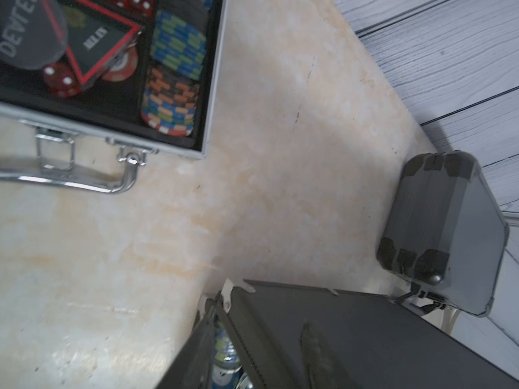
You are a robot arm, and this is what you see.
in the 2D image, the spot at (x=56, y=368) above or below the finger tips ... below
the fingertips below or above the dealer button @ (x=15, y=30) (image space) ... below
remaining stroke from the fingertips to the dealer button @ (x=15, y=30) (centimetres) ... 10.5
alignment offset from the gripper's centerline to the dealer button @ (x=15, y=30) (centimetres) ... 14.4 to the left / 10.8 up
